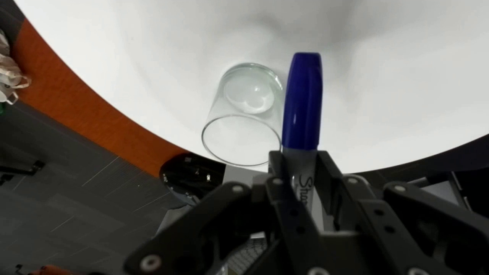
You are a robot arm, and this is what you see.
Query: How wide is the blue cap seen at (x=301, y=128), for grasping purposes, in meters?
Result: 0.018 m
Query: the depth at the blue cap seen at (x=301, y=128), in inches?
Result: 5.5 in
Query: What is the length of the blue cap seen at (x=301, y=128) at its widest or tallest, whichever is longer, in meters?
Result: 0.048 m
